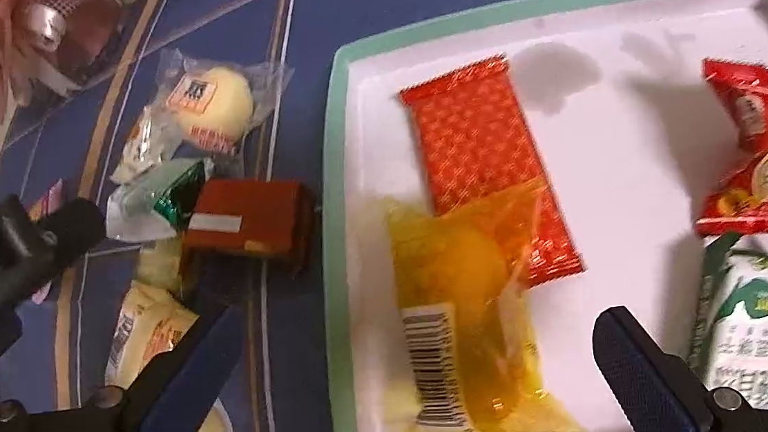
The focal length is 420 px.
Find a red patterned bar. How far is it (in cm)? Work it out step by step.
Location: (482, 151)
Edge pixels: (432, 203), (542, 161)
Apparent size = sqrt((542 - 432)**2 + (203 - 161)**2) = 118 px
Actual size ~ 5.4 cm
Distance from the camera = focal length * actual size / apparent size = 420 * 5.4 / 118 = 19.2 cm
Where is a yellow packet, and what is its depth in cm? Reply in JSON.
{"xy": [468, 338], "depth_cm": 14.1}
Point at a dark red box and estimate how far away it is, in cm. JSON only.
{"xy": [251, 224], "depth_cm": 20.1}
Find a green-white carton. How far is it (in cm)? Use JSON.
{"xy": [744, 317], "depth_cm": 11.7}
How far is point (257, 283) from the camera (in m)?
0.22
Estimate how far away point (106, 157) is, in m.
0.32
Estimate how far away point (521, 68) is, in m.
0.22
